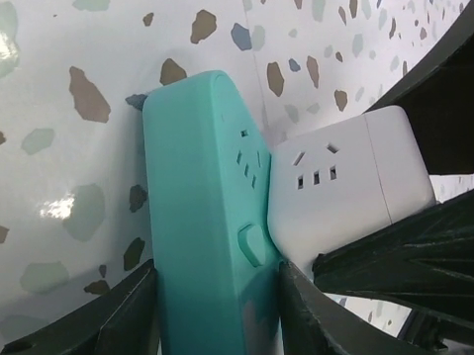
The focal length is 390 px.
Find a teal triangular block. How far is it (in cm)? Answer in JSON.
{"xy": [206, 212], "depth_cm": 12.3}
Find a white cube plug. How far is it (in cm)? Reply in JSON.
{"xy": [346, 180], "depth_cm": 13.7}
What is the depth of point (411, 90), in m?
0.156
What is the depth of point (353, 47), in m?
0.279
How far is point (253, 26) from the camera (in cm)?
19.7
